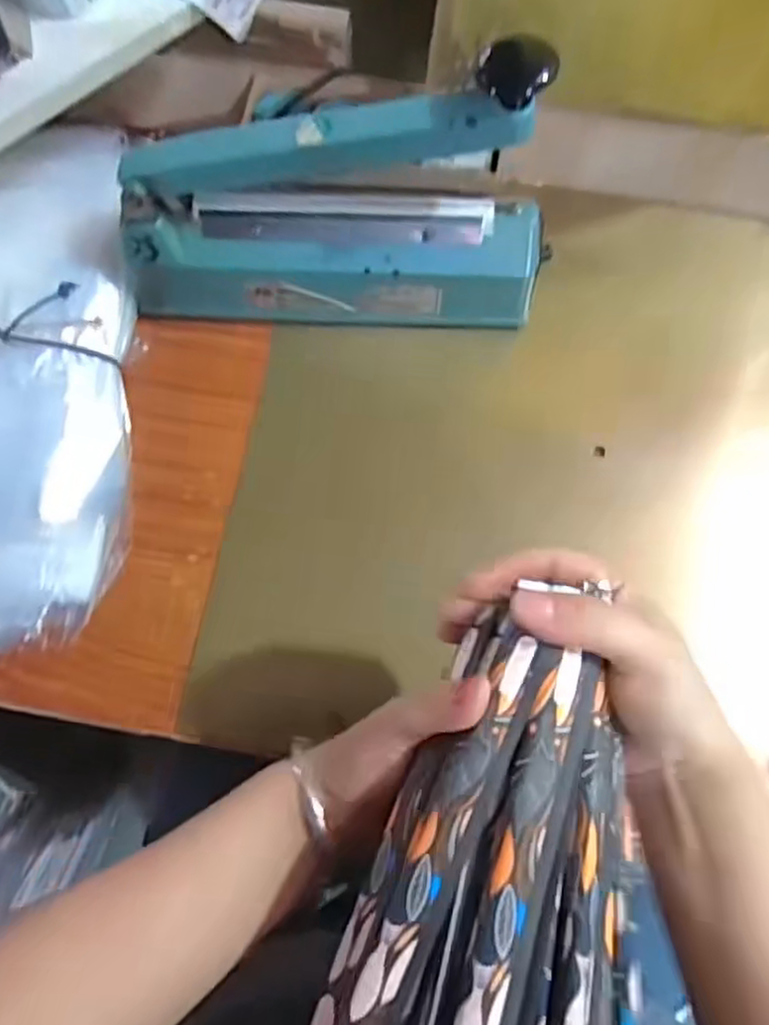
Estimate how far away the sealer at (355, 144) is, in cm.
46.1
